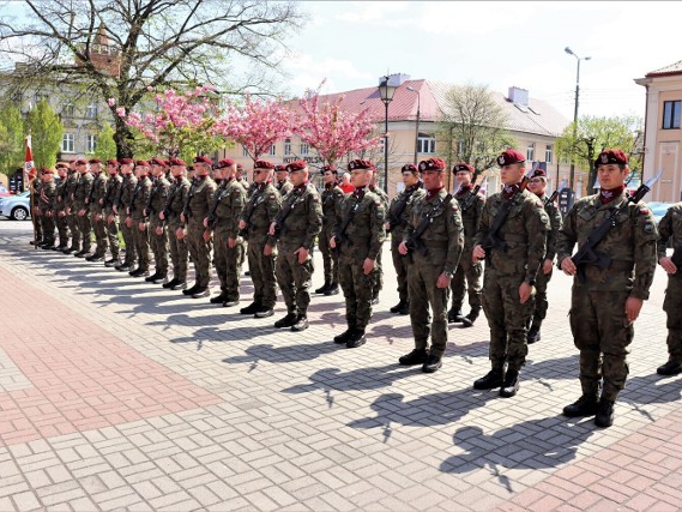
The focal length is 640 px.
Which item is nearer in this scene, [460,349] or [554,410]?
[554,410]

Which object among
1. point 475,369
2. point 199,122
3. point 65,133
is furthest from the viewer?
point 65,133

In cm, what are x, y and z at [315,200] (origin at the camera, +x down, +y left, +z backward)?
(-72, 33, -845)

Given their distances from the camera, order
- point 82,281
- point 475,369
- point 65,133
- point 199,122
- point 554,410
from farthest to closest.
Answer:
point 65,133, point 199,122, point 82,281, point 475,369, point 554,410

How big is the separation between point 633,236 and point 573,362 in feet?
8.39

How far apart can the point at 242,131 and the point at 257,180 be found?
1343cm

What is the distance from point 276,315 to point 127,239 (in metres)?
5.59

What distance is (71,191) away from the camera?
16222mm

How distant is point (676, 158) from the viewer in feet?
135

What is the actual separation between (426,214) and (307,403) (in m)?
2.29

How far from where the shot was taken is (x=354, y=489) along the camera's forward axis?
4.05 metres

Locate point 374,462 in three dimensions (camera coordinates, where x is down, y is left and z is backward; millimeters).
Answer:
(1433, -234, -4462)

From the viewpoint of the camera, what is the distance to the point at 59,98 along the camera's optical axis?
23160mm

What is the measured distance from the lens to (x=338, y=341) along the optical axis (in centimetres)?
785

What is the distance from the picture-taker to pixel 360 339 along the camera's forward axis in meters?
7.77

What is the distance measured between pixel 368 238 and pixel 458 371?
6.62 feet

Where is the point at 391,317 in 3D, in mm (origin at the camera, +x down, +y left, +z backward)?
(921, -759, -9662)

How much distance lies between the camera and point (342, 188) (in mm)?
11243

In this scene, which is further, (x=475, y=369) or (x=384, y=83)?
(x=384, y=83)

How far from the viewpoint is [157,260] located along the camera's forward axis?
12246 millimetres

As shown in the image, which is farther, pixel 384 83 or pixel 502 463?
pixel 384 83

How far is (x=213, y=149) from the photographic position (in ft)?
67.1

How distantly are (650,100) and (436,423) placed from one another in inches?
1695
